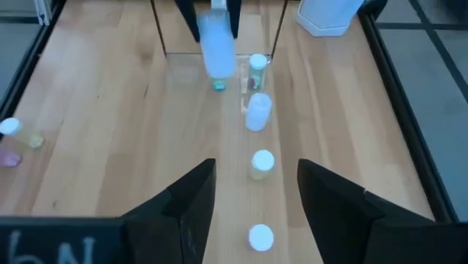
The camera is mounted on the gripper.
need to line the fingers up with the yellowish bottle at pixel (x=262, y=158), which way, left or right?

Relative to the end effector, the yellowish bottle at pixel (x=262, y=158) falls on the right.

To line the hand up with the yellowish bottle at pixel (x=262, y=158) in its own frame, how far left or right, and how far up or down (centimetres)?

To line the gripper up with the yellowish bottle at pixel (x=262, y=158) in its own frame, it should move 2.4 cm right and 8.0 cm down.

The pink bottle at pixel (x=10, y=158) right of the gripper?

No.

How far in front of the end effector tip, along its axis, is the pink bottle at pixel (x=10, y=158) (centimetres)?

Along the tool axis, the pink bottle at pixel (x=10, y=158) sits beyond the tool tip by 23.5 cm.

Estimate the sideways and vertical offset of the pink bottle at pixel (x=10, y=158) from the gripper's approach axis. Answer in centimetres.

To line the gripper up with the pink bottle at pixel (x=10, y=158) in its own frame, it should move 36.5 cm left and 11.7 cm down.

